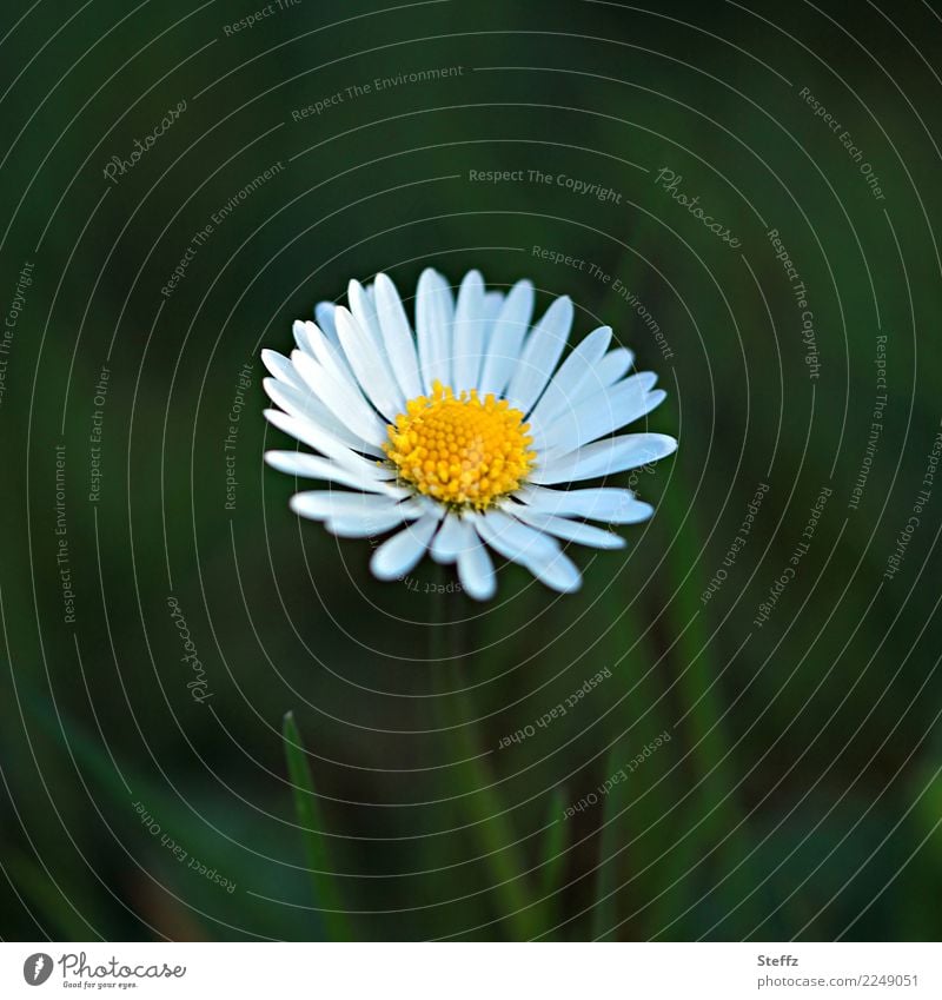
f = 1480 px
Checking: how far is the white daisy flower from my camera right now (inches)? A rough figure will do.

3

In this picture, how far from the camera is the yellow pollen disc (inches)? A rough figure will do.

3

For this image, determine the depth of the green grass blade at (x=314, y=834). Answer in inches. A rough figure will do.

3

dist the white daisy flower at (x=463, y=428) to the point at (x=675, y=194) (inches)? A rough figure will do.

1

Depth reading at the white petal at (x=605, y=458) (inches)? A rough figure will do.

3

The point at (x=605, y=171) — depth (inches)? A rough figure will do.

4

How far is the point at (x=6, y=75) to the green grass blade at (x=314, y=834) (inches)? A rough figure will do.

2

